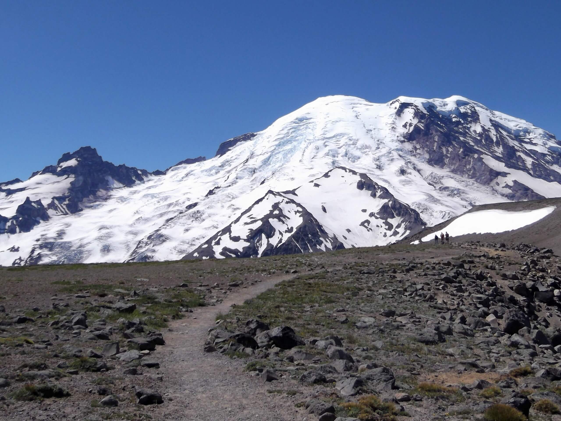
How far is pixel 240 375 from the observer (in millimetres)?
14969

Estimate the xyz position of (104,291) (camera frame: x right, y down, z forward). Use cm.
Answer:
(-1046, 482, 2906)

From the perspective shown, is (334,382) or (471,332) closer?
(334,382)

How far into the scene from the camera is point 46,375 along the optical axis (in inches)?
518

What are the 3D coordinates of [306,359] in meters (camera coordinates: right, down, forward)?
(0.90, 5.13, 16.83)

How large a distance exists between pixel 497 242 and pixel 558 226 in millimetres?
8229

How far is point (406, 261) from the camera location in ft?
156

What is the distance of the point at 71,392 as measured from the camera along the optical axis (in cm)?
1235

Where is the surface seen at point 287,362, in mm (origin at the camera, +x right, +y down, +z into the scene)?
(226, 5124, 16516)

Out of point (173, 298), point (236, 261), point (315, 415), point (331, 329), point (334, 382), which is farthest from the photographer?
point (236, 261)

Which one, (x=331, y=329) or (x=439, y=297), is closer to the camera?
(x=331, y=329)

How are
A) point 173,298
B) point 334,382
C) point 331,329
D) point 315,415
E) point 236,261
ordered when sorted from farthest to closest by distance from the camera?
point 236,261 > point 173,298 > point 331,329 > point 334,382 > point 315,415

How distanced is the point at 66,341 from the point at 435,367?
12.8m

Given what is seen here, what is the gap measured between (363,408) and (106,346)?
8815 mm

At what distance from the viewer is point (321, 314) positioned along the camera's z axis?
2430 centimetres

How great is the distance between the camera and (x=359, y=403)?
12.3 metres

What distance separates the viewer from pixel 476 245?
61438 millimetres

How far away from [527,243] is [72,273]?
5495 centimetres

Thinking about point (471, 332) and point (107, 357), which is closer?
point (107, 357)

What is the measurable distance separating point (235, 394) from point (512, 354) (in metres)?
11.5

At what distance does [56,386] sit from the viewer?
12320 mm

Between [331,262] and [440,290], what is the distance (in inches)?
687

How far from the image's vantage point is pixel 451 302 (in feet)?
98.4
